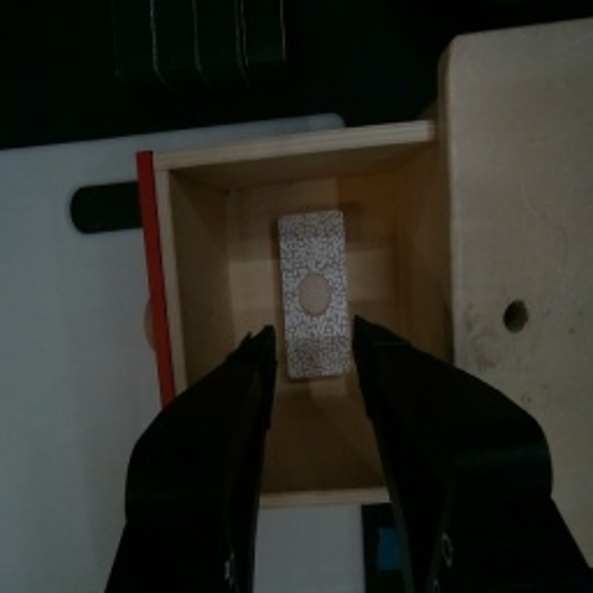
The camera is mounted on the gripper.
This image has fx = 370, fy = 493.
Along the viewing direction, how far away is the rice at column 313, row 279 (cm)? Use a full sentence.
From the viewpoint of this photo, the rice at column 313, row 279 is 20.6 centimeters away.
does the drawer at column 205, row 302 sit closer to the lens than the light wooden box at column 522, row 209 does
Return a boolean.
False
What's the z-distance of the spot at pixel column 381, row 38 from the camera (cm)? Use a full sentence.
From the viewpoint of this photo, the spot at pixel column 381, row 38 is 22.5 centimeters away.
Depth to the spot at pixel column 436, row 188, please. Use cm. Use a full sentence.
Seen from the camera, the spot at pixel column 436, row 188 lies at a depth of 13.9 centimeters.
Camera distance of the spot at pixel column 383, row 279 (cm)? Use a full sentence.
Relative to the camera, the spot at pixel column 383, row 279 sits at a depth of 22.7 centimeters.
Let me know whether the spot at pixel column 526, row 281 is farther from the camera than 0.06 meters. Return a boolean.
True
